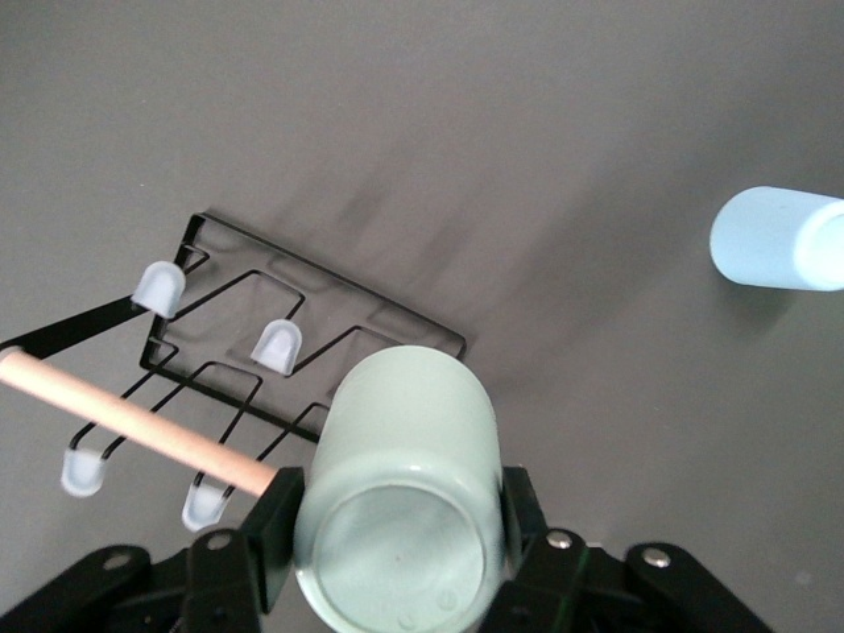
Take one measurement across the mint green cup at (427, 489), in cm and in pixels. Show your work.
Real size ~ 5.4 cm
Edge pixels: (305, 489), (501, 489)
Size in pixels = 501 - 305 = 196 px
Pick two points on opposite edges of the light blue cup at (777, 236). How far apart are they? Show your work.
Real size ~ 7.2 cm
Edge pixels: (774, 288), (781, 188)
Size in pixels = sqrt((781 - 774)**2 + (288 - 188)**2) = 100 px
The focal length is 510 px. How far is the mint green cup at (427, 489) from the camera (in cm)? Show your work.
Distance = focal length * real size / size in pixels = 510 * 5.4 / 196 = 14.1 cm
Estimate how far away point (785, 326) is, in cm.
41.5
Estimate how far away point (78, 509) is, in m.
0.429
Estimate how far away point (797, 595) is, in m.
0.474
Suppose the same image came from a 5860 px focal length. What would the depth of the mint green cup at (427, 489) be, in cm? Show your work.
Distance = focal length * real size / size in pixels = 5860 * 5.4 / 196 = 161.4 cm
